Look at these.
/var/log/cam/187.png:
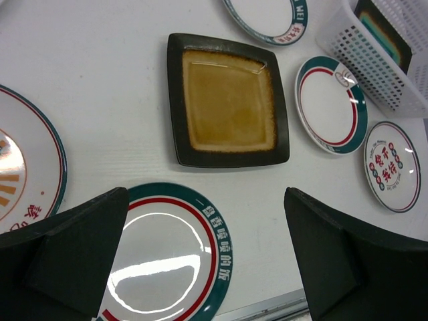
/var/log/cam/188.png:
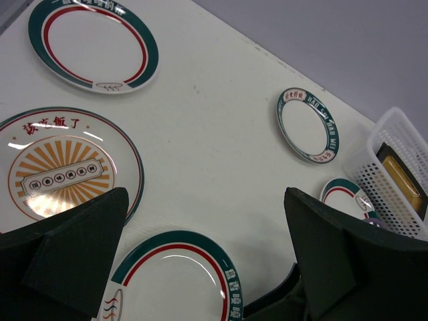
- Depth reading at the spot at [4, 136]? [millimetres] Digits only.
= 331
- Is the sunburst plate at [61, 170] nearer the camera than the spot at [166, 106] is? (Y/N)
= Y.
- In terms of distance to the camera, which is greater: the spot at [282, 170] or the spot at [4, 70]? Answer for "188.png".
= spot at [282, 170]
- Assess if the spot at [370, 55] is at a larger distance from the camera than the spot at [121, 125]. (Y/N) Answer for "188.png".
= Y.
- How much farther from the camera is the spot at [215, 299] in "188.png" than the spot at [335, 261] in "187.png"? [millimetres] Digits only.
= 298
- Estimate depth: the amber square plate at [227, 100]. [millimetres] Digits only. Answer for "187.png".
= 403
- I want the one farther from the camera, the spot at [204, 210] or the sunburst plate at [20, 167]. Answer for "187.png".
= spot at [204, 210]
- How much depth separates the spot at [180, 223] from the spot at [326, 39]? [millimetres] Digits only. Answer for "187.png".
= 162
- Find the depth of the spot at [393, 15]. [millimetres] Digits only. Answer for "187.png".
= 612
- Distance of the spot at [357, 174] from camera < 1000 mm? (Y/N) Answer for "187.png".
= Y.
